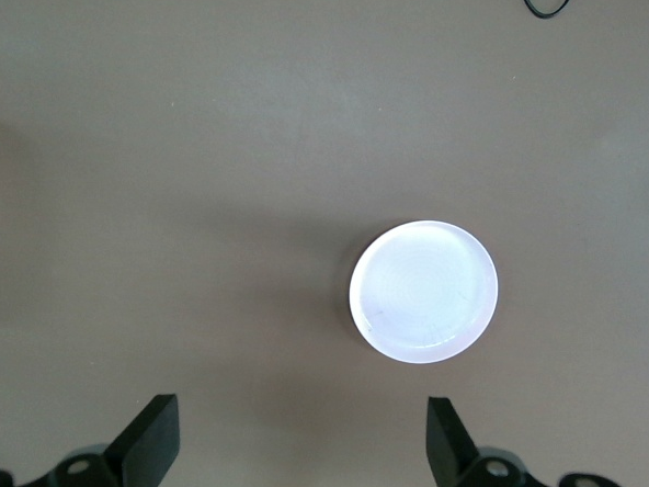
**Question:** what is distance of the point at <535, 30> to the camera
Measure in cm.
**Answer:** 48.0

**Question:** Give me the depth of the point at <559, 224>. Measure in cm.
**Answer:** 52.2

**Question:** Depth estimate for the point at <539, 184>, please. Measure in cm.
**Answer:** 51.3

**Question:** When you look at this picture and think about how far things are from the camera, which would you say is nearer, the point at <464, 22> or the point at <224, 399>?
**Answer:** point at <464, 22>

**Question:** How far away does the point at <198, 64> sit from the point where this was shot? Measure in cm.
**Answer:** 48.9

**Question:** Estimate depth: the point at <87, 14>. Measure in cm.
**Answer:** 48.1

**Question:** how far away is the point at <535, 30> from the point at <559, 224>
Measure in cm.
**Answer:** 23.0

